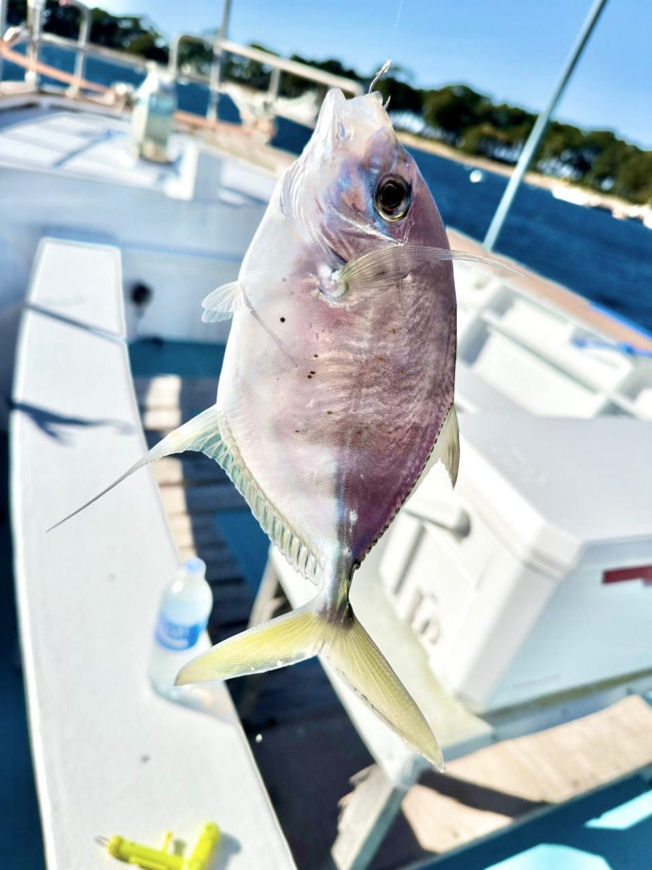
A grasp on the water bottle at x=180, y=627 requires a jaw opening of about 7.5 centimetres.
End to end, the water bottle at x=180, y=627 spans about 20.0 centimetres.
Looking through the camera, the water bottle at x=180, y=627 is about 96.8 centimetres away.
